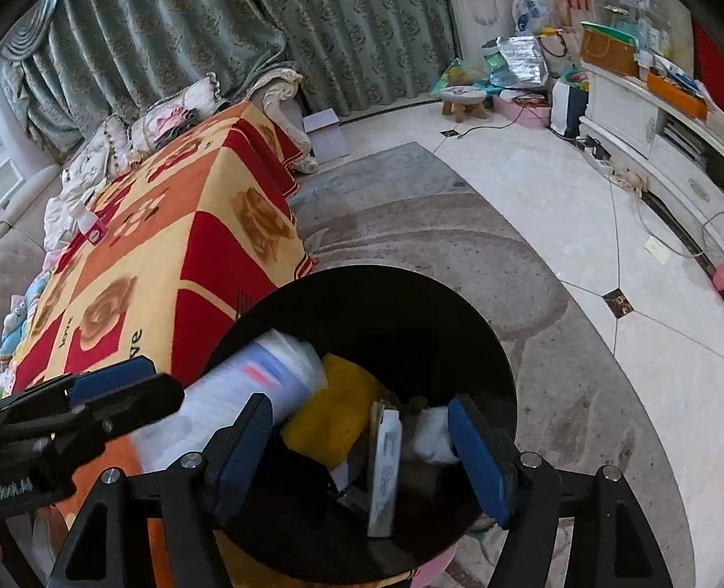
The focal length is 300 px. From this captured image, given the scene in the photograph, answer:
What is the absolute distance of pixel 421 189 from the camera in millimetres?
1046

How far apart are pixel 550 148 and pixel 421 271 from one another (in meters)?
1.01

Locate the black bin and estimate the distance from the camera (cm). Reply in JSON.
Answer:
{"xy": [451, 317], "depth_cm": 18.9}

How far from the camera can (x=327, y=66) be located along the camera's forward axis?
60.05 inches

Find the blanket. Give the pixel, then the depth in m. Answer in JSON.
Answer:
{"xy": [196, 248], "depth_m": 0.290}

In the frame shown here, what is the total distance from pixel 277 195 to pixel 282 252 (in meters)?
0.20

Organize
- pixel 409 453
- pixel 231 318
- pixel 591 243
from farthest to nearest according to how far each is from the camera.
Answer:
pixel 591 243
pixel 231 318
pixel 409 453

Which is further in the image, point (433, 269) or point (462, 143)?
point (462, 143)

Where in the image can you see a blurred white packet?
(255, 380)

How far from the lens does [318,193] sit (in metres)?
1.20

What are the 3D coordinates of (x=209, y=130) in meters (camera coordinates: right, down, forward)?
(-0.385, -0.432, 0.627)

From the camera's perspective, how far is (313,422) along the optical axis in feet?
0.84

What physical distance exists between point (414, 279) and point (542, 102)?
174.5cm

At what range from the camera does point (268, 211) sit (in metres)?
0.54

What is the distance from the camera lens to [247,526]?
132 millimetres

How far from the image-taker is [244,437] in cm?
8.5

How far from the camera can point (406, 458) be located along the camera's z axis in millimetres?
228

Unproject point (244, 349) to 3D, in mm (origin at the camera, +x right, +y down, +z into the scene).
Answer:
(-84, 39, 202)

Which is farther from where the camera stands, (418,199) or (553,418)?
(418,199)

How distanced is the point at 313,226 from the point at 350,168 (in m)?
0.41
